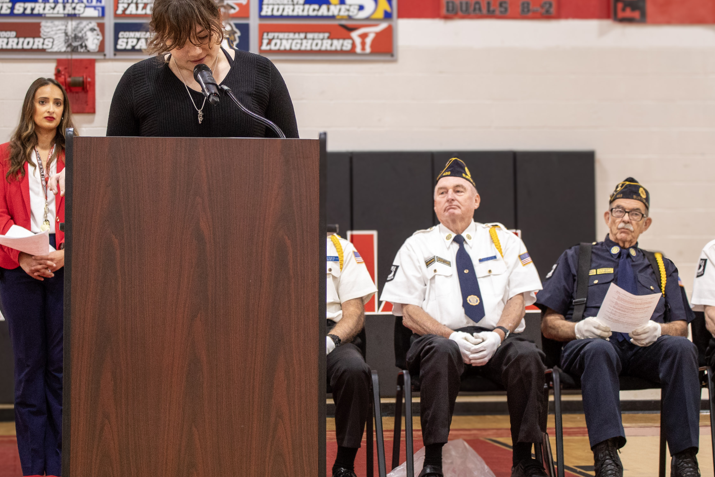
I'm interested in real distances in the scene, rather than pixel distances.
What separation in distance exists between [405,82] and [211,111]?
4.64 metres

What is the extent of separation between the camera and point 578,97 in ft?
21.8

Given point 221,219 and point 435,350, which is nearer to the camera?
point 221,219

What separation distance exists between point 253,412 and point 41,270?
6.66 ft

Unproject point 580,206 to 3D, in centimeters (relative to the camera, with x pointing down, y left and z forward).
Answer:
(-22, -154, 643)

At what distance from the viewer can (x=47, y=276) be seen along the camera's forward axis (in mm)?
3551

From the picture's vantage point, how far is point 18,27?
6.27m

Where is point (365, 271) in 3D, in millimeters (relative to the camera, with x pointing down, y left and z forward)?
(140, -34, 3909)

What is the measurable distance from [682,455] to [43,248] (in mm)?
2537

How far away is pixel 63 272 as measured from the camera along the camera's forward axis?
3375 millimetres

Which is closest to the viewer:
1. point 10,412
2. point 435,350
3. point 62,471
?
point 62,471

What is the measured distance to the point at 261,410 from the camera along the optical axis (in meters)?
1.78

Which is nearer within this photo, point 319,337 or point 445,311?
point 319,337

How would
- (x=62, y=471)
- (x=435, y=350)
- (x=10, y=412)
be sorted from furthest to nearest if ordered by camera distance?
1. (x=10, y=412)
2. (x=435, y=350)
3. (x=62, y=471)

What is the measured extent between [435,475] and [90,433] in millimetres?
1960

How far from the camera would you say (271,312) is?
178 cm

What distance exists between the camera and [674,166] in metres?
6.67

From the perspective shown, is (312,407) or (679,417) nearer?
(312,407)

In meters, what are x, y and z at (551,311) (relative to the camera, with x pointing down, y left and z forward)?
(0.31, -0.82, 3.95)

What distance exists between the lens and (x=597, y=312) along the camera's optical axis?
387cm

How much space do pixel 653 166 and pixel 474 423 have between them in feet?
7.60

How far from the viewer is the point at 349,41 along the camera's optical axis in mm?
6494

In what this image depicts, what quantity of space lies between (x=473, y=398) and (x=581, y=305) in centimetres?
259
